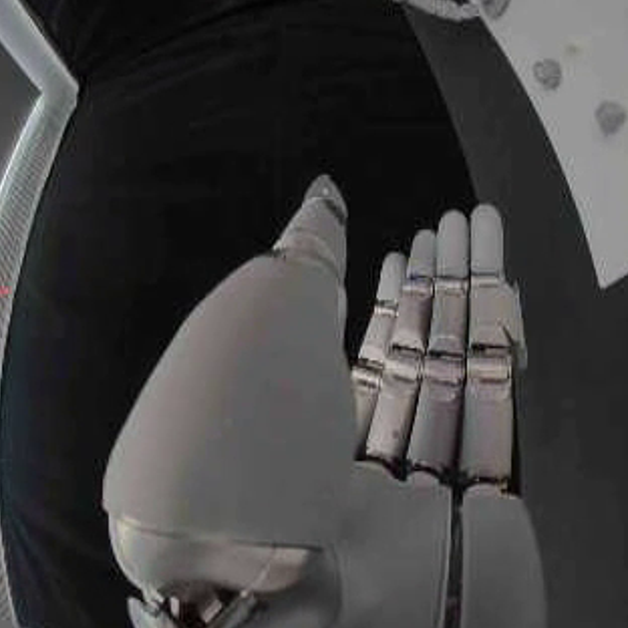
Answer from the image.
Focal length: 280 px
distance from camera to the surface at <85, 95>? 41 in
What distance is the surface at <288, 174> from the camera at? 30 in
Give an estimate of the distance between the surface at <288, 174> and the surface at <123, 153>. 30 in
